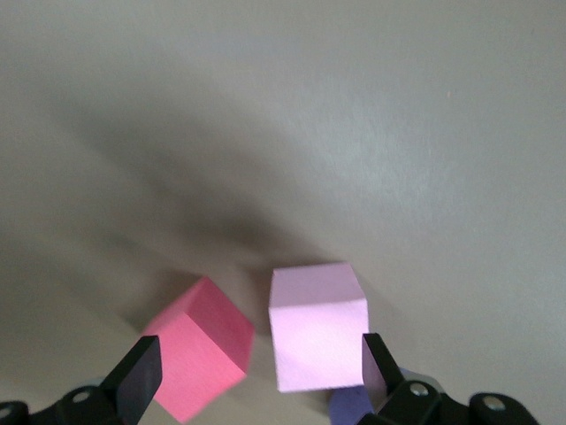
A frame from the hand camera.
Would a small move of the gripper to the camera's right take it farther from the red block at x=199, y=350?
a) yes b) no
a
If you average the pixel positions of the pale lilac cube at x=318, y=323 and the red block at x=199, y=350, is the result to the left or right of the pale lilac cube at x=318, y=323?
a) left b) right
a
